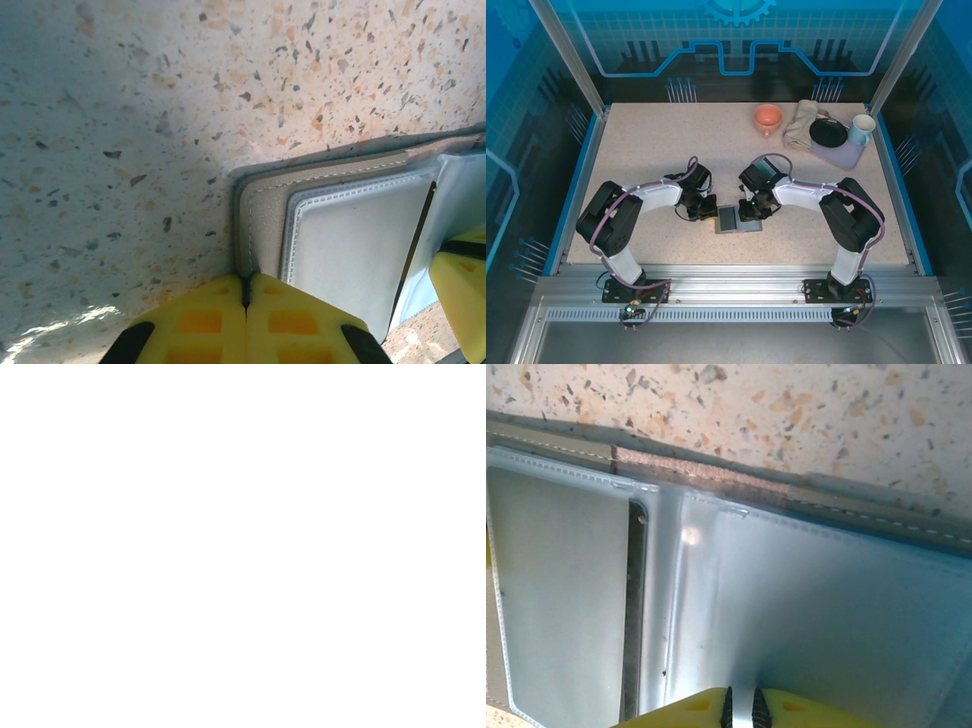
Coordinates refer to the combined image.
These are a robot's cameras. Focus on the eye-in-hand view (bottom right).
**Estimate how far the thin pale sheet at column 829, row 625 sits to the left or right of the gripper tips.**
19 mm right

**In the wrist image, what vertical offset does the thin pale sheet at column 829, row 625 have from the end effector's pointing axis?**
26 mm up

